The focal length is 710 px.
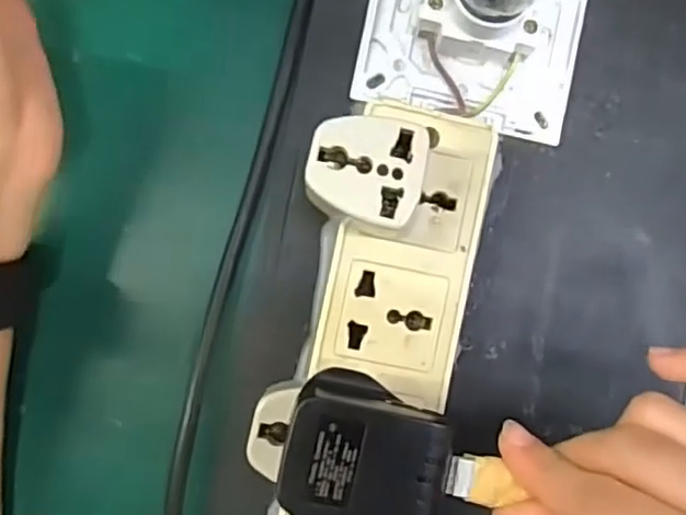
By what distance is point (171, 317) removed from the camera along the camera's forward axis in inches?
12.55

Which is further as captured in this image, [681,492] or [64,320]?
[64,320]

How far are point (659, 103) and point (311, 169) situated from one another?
164 mm

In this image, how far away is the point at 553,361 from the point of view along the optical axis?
0.285 m

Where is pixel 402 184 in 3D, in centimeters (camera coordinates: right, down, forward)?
(2.0, -2.4, 23.2)

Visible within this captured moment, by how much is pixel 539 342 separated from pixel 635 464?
0.103 meters

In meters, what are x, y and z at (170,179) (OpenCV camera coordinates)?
(-0.073, -0.033, 0.313)

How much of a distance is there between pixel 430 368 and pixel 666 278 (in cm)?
11.4

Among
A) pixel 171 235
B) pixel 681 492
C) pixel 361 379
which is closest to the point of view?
pixel 681 492

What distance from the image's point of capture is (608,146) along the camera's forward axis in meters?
0.293

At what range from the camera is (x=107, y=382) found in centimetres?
30.3

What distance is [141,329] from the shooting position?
31.1 cm

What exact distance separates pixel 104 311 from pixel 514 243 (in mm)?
172

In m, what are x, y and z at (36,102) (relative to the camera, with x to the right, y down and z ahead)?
(-0.099, -0.050, 0.241)

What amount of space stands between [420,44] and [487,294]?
0.348 ft

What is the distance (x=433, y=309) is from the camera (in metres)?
0.259

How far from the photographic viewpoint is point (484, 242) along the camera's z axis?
11.45 inches

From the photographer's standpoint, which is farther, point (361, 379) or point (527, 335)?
point (527, 335)

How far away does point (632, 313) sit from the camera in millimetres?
284

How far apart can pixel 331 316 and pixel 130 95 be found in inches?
5.10

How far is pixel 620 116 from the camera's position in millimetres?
294

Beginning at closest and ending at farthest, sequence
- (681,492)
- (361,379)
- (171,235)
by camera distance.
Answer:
(681,492), (361,379), (171,235)
